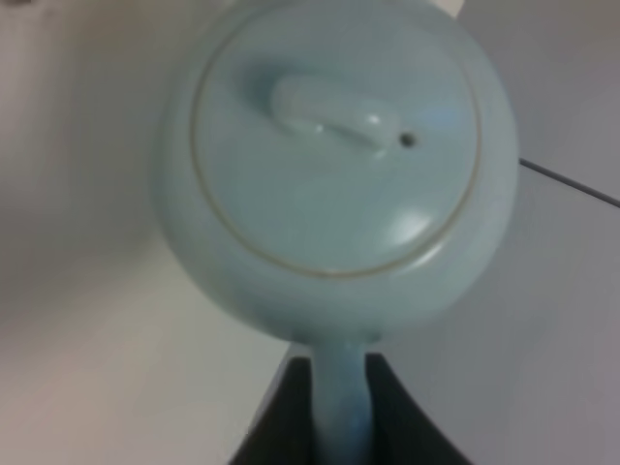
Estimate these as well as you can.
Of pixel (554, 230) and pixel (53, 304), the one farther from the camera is pixel (554, 230).
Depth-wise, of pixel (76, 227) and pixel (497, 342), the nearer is pixel (76, 227).
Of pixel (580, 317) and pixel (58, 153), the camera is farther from pixel (580, 317).
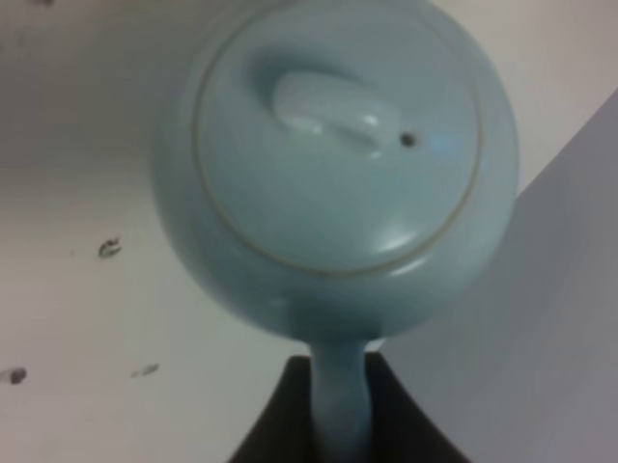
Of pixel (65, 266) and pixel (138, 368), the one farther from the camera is pixel (138, 368).
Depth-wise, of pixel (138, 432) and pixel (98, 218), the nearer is pixel (98, 218).
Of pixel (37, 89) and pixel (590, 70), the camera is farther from pixel (590, 70).
